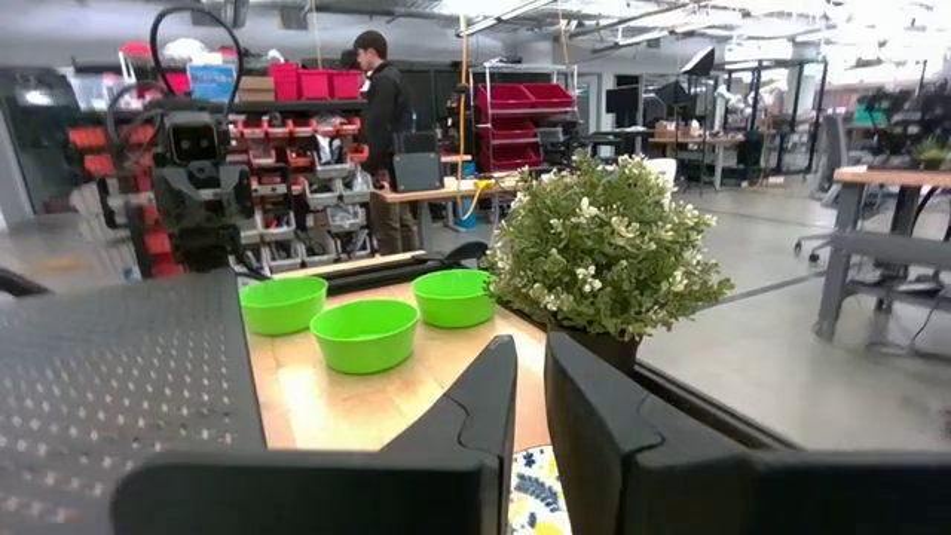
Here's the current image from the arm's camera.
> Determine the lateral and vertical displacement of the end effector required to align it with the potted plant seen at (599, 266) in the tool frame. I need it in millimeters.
80mm to the right, 67mm down.
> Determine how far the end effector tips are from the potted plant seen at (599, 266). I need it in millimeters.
About 265mm.
